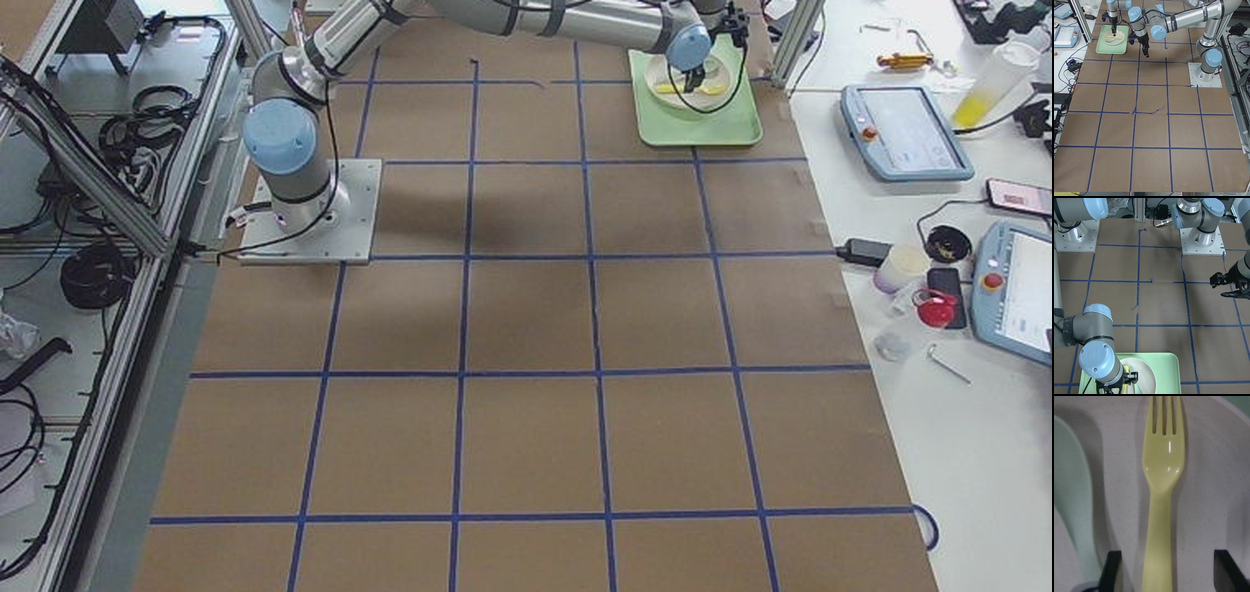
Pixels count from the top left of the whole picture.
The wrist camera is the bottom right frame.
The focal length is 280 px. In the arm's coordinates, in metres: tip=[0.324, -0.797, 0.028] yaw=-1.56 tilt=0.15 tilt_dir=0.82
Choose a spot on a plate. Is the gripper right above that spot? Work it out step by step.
Plate: at (1241, 501)
Spot straight below the gripper: (1168, 559)
Gap right in the image ≈ 0.044 m
Gap up in the image ≈ 0.036 m
Image right, in the arm's axes = (cos(yaw), sin(yaw)) = (cos(-1.56), sin(-1.56)) = (0.011, -1.000)
Image up, in the arm's axes = (-sin(yaw), cos(yaw)) = (1.000, 0.011)
Move = gap right × image right + gap up × image up = 0.044 × (0.011, -1.000) + 0.036 × (1.000, 0.011) = (0.036, -0.044) m
Goal = tip + move = (0.324, -0.797) + (0.036, -0.044) = (0.360, -0.841) m
Distance to move = √(0.036² + (-0.044)²) = 0.057 m
Lined up (within 0.02 m)? 0.057 ≥ 0.02, so no
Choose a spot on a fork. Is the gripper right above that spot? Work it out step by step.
Fork: at (1164, 453)
Spot straight below the gripper: (1168, 559)
Gap right in the image ≈ -0.001 m
Gap up in the image ≈ 0.065 m
Image right, in the arm's axes = (cos(yaw), sin(yaw)) = (cos(-1.56), sin(-1.56)) = (0.011, -1.000)
Image up, in the arm's axes = (-sin(yaw), cos(yaw)) = (1.000, 0.011)
Move = gap right × image right + gap up × image up = -0.001 × (0.011, -1.000) + 0.065 × (1.000, 0.011) = (0.065, 0.002) m
Goal = tip + move = (0.324, -0.797) + (0.065, 0.002) = (0.389, -0.795) m
Distance to move = √(0.065² + 0.002²) = 0.065 m
Lined up (within 0.02 m)? 0.065 ≥ 0.02, so no
